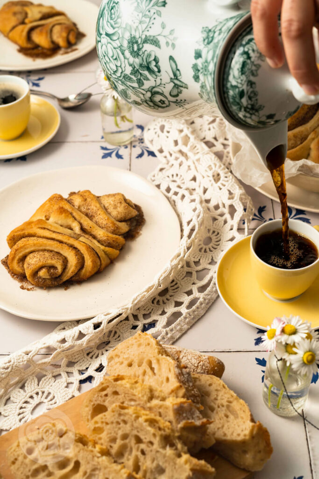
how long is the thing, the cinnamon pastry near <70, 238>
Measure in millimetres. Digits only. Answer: 131
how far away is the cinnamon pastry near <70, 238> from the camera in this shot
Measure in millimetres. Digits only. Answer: 694
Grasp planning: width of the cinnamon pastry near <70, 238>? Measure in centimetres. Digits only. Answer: 8.2
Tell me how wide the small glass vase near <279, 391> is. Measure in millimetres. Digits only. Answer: 51
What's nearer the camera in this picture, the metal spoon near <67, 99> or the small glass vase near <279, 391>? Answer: small glass vase
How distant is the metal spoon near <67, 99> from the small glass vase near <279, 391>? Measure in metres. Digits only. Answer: 0.473
